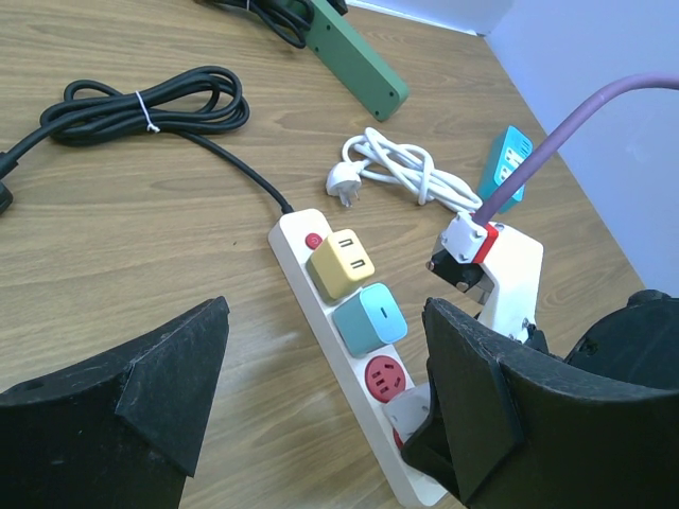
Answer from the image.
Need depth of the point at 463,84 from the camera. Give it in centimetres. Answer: around 68.6 cm
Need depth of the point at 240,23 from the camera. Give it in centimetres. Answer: around 48.0 cm
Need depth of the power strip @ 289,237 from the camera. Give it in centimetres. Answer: around 34.0 cm
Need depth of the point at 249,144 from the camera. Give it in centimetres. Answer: around 40.3 cm
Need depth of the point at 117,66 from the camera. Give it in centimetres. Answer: around 37.0 cm
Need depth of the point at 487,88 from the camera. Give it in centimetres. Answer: around 72.5 cm
